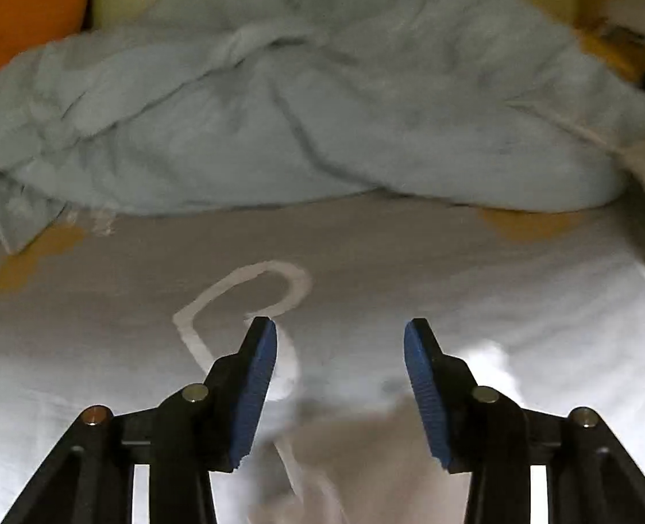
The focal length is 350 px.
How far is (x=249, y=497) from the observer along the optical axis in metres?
0.171

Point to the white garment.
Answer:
[340, 494]

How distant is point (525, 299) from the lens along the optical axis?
276 millimetres

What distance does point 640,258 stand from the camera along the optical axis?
0.304 meters

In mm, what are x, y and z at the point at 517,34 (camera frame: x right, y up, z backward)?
(362, 418, -482)

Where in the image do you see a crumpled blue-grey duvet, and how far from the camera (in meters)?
[282,110], 0.371 meters

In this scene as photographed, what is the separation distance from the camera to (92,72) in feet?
1.206

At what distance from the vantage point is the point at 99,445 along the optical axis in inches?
2.33

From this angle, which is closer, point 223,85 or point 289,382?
point 289,382

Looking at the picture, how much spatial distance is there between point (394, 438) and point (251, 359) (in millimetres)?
137

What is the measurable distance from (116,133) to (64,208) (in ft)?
0.403

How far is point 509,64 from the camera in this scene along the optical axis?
18.73 inches

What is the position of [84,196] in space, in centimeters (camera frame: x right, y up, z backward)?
(-30.4, 7.7, -37.1)

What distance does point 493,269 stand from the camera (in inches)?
12.06

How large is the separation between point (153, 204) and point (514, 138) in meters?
0.444

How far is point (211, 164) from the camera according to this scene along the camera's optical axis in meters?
0.378

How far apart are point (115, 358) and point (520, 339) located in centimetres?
31.6

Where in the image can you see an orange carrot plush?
(7, 18)

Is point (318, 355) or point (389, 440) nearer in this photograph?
point (389, 440)

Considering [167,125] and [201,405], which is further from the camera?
[167,125]
